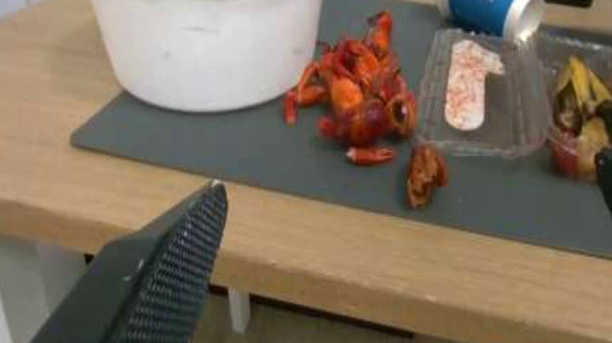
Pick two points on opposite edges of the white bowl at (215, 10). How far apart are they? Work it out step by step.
Physical size ≈ 16.3 cm
Endpoints: (94, 7), (319, 14)
Size in pixels = √((319 - 94)² + (14 - 7)²) = 225 px
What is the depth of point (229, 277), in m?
0.248
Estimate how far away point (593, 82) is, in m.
0.401
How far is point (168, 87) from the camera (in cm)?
32.8
